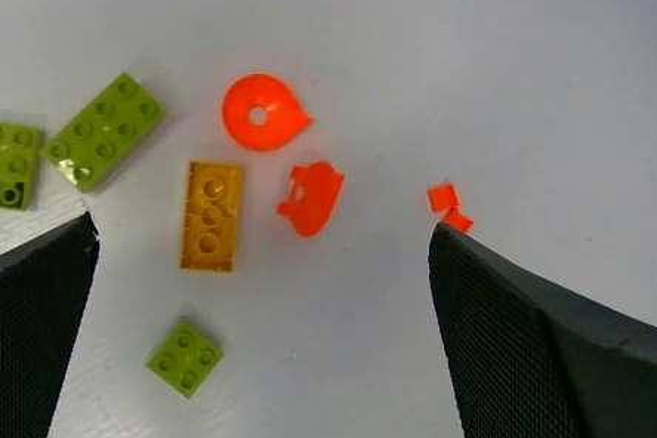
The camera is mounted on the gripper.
Prompt: What's the lateral misalignment of the yellow brick near column 210, row 216 relative to the jaws?
Response: Looks like 37mm to the left.

Prompt: What's the along-axis gap between the gripper tips and the yellow brick near column 210, row 216?
Response: Roughly 110mm.

Prompt: Please estimate the fingertips' distance from the small lime brick near column 185, row 357.
Response: It measures 207mm.

